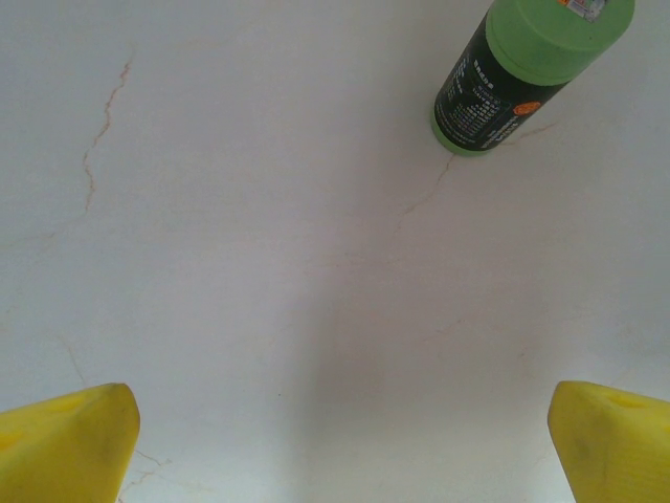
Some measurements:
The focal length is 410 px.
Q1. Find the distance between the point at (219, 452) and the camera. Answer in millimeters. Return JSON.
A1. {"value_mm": 219}

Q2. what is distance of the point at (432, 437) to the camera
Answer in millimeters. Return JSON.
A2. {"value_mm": 229}

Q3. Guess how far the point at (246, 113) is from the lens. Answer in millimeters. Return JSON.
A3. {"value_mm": 248}

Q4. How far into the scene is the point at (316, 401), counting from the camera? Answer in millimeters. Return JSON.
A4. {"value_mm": 227}

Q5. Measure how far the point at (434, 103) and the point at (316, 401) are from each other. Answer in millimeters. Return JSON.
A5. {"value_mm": 188}

